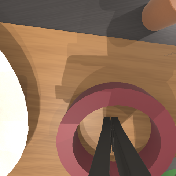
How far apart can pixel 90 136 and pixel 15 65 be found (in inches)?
3.95

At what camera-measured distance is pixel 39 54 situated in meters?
0.125

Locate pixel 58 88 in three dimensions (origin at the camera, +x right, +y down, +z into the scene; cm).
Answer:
(-2.7, 0.1, 13.1)

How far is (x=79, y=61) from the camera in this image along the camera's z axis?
0.122 metres

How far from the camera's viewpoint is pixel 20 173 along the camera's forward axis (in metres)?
0.162

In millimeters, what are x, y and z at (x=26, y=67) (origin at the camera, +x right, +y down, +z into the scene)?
(-55, -19, 129)

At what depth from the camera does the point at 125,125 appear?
0.134 m

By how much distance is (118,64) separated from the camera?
0.391 feet

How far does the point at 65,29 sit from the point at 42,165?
14.6 centimetres

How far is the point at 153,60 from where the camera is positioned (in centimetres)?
11.5

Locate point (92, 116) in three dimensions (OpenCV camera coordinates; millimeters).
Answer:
(5, 29, 135)

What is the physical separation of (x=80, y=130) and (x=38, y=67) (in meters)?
0.074

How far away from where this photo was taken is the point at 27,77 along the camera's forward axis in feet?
0.431

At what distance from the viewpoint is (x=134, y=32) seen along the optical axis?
113 millimetres

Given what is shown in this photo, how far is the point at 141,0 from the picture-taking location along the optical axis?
4.18 inches
